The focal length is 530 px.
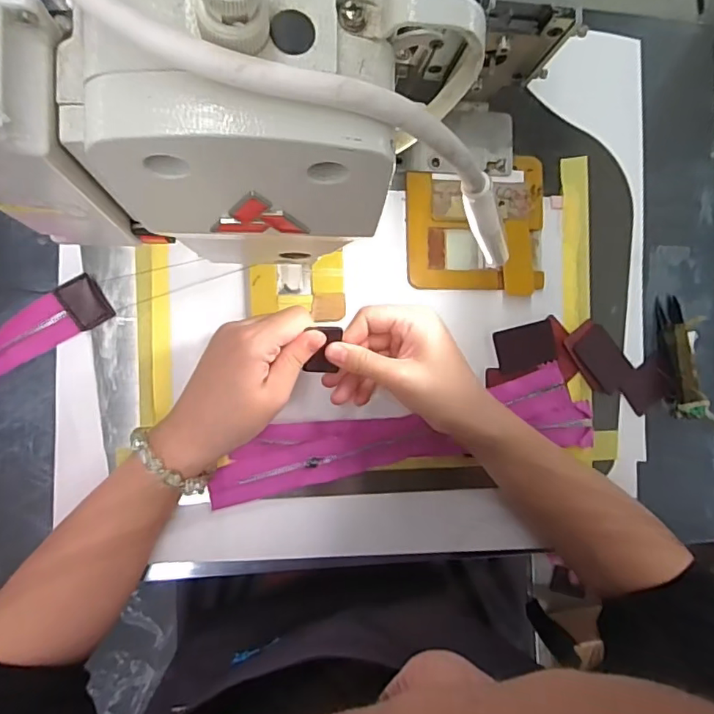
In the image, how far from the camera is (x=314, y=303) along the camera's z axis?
0.407 metres

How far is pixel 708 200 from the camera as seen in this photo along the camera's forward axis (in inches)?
18.69

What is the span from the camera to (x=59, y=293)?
1.221ft

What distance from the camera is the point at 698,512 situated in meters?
0.455

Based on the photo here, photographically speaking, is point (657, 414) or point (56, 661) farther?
point (657, 414)

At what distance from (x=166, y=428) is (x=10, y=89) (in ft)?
0.740

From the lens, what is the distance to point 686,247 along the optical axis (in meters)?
0.464

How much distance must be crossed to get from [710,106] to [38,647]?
660 millimetres

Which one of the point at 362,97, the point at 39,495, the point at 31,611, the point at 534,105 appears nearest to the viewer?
the point at 362,97

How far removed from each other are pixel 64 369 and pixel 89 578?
148mm

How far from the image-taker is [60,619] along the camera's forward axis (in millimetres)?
312

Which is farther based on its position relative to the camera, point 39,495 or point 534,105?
point 534,105

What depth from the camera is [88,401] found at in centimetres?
38.4

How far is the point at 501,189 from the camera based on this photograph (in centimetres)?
42.8

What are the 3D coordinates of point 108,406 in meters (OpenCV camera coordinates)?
(-0.181, 0.036, 0.386)

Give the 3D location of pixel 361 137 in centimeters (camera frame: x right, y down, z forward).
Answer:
(0.1, -6.5, 15.7)

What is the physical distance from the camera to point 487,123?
0.425 m

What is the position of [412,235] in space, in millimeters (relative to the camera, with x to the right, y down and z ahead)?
(44, -97, 421)

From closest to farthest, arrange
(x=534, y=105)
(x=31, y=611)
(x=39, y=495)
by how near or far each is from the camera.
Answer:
(x=31, y=611), (x=39, y=495), (x=534, y=105)

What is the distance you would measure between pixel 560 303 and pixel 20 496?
438mm

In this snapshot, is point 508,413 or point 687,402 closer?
point 508,413

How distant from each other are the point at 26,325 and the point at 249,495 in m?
0.197

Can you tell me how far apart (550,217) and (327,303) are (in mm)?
201
